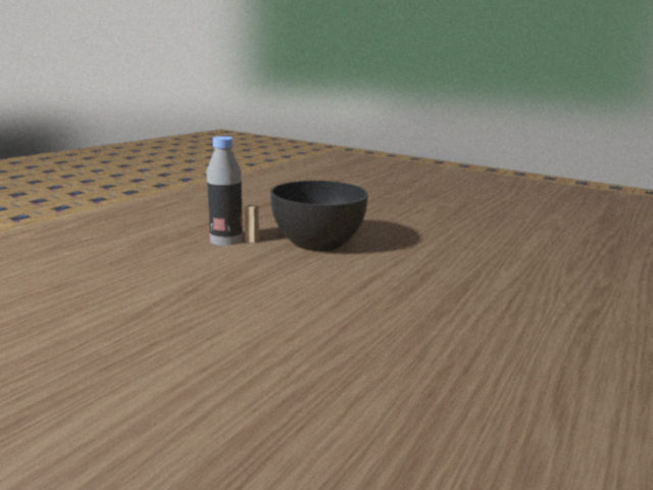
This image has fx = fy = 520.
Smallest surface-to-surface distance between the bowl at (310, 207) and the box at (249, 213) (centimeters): 2.2 centimetres
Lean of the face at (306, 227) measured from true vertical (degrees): 16 deg
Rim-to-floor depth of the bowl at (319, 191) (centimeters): 8.4 centimetres
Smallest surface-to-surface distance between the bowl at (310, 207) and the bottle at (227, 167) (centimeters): 4.7 centimetres
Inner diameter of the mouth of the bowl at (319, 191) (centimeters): 15.5 centimetres
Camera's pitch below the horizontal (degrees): 20 deg
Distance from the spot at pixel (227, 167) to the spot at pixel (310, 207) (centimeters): 15.3 centimetres
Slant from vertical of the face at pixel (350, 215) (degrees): 7 deg
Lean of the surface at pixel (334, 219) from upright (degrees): 8 deg
